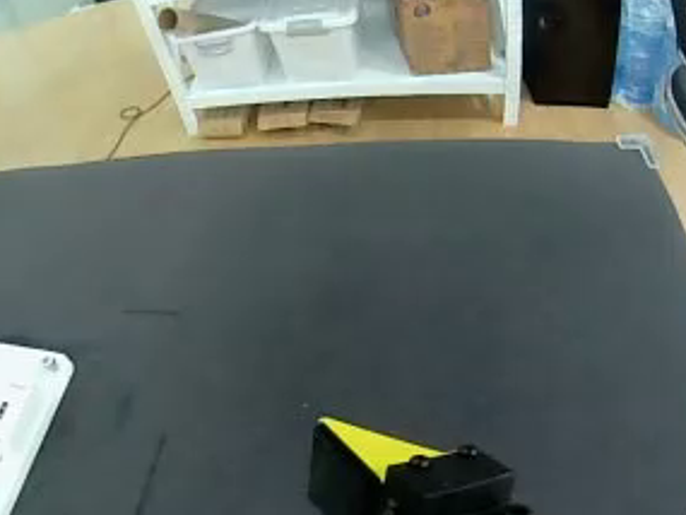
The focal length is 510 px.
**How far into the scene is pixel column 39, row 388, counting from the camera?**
About 28 cm

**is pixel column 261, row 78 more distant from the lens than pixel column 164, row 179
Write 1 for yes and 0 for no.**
1

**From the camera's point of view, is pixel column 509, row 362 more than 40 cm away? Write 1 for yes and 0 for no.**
0

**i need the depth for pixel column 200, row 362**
About 31 cm

